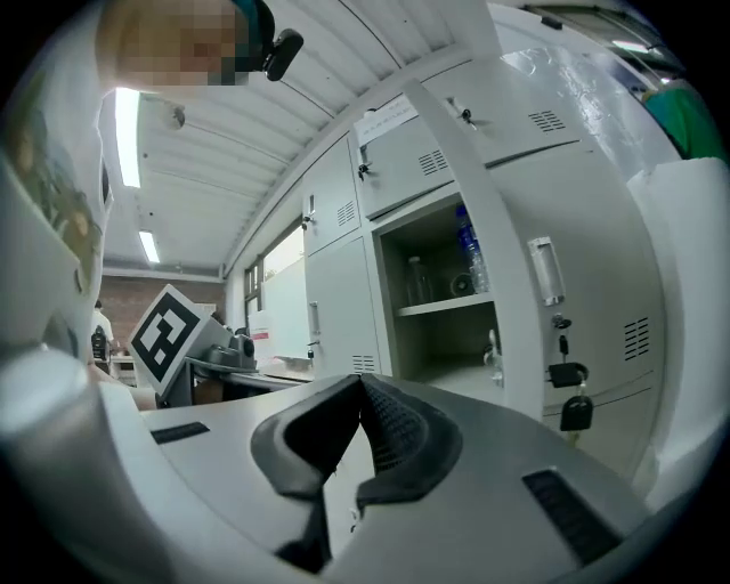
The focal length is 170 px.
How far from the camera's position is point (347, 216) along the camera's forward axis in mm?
507

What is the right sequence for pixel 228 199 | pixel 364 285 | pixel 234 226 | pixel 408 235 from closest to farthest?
1. pixel 364 285
2. pixel 408 235
3. pixel 228 199
4. pixel 234 226

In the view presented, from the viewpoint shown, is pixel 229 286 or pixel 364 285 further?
pixel 229 286

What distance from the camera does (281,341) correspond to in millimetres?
2358

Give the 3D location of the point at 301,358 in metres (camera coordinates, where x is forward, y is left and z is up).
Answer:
(2.039, 0.779, -0.904)

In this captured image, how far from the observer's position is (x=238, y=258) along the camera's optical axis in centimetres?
304.2

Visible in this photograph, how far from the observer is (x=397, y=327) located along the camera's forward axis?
0.429 m

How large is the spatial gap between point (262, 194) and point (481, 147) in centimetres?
248.7

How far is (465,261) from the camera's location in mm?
601

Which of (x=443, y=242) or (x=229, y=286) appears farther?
(x=229, y=286)

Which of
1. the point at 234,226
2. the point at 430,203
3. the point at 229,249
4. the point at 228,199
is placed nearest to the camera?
the point at 430,203

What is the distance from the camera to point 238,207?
6.614 ft

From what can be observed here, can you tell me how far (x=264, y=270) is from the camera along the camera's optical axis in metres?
2.923

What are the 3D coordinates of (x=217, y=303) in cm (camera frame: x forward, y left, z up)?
(350.4, 358.5, -39.9)

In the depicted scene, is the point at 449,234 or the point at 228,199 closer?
the point at 449,234

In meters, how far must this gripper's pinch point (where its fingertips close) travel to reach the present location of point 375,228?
0.389

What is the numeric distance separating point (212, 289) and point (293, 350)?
3.199 meters

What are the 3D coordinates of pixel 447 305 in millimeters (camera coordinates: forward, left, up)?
(339, -178, -36)

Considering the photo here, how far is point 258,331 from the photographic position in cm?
149.7

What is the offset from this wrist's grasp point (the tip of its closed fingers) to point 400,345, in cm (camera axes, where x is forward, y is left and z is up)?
(31.9, -10.5, -9.4)

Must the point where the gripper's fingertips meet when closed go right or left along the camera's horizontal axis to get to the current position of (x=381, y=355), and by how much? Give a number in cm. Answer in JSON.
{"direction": "right", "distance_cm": 5.2}

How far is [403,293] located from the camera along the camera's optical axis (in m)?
0.513

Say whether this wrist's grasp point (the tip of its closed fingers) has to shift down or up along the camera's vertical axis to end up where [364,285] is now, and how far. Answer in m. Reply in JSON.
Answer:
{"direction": "up", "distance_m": 0.058}

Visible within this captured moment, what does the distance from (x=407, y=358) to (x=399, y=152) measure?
0.563 m

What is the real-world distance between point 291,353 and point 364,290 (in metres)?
2.183

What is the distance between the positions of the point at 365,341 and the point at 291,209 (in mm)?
2138

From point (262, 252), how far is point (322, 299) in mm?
3011
